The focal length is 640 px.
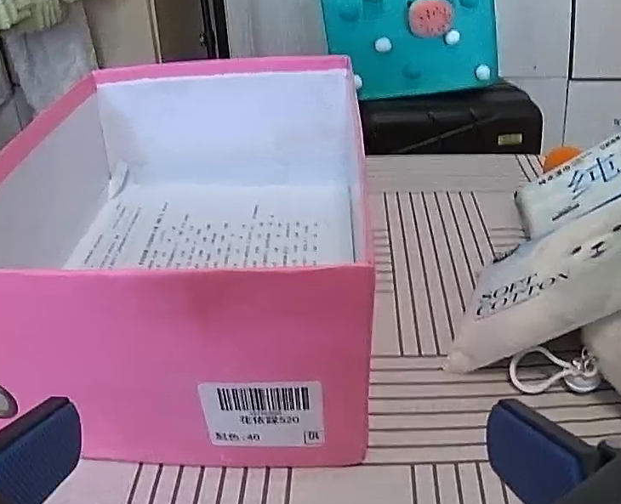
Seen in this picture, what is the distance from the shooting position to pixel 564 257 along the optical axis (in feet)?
1.025

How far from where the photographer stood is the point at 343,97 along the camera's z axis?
18.27 inches

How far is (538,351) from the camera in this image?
1.072 feet

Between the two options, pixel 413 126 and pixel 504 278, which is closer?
pixel 504 278

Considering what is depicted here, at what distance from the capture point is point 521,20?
1.161 meters

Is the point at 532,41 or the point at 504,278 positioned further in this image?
the point at 532,41

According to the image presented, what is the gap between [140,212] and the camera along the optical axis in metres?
0.481

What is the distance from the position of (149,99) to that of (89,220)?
4.10 inches

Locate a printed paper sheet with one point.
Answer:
[224, 235]

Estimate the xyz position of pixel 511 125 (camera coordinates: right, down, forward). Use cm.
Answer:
(34.8, -21.8, 104.7)

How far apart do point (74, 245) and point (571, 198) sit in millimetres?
352

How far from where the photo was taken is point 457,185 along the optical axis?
50.9cm

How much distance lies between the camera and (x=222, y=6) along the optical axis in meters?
1.050

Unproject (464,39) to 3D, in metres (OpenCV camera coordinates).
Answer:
(0.262, -0.357, 1.008)

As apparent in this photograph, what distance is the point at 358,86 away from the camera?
1.041 metres

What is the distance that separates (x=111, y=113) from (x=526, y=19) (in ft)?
3.178

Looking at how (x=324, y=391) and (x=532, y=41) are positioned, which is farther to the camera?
(x=532, y=41)

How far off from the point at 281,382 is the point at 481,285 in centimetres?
16.2
